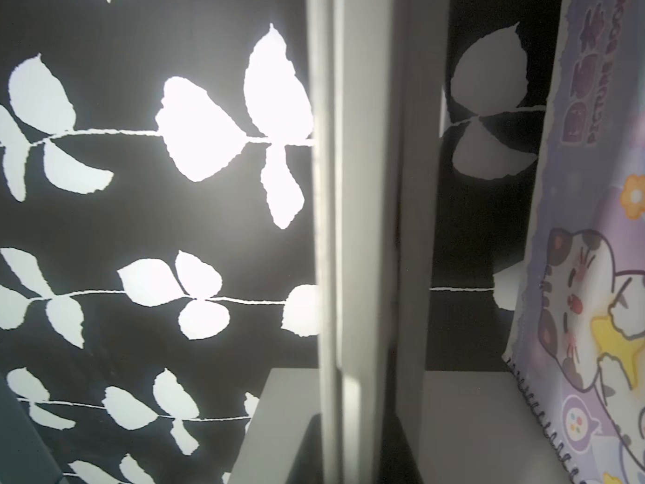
Prompt: What's the distance to the cartoon cat notebook at 633,325 from the camera position? Reply in plain English.
Response: Roughly 14.2 cm.

Prompt: depth from camera for pixel 640,229
Reply in plain English.
Response: Roughly 13.8 cm from the viewpoint.

Prompt: What's the z-distance of pixel 130,388 from the camera? Reply in plain English.
Response: Close to 55.9 cm.

Prompt: Seen from the camera, which is farther off, pixel 248,438 or pixel 468,101? Reply in plain English.
Response: Pixel 468,101 is further away.

Prompt: Is the camera closer to pixel 295,407 than to pixel 53,110? Write 1 for yes and 0 for no.
Response: 1

Prompt: What's the depth of pixel 56,197 in this frame? Reply in plain English.
Response: 43.7 cm.

